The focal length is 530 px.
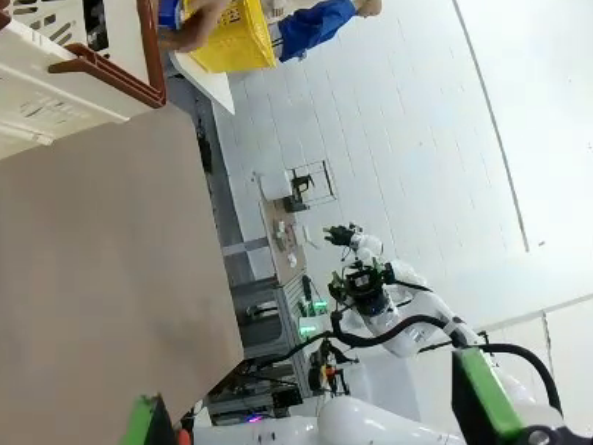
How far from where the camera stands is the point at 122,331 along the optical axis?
0.667 metres

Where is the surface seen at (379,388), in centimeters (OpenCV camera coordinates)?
(45.0, 90.0, 275.8)

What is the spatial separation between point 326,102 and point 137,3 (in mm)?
4269

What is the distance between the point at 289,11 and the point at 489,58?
2.394 m

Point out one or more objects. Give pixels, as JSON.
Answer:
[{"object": "can", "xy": [169, 11]}]

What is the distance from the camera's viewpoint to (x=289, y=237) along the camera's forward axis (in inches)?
120.54

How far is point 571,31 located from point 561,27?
4.00 inches

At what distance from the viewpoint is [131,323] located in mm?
694

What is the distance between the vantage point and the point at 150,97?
1.344 feet

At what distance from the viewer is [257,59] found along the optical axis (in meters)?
1.442

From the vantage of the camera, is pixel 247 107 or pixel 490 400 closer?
pixel 490 400

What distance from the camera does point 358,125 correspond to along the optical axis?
4.565 metres

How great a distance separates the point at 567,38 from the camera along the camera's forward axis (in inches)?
161.12

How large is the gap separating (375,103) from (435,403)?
267.1 centimetres

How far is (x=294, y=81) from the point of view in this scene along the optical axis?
465.2 cm

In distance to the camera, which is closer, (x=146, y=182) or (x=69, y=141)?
(x=69, y=141)

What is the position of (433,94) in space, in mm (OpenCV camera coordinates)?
(1192, -1113, 4419)

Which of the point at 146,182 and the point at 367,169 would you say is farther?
the point at 367,169
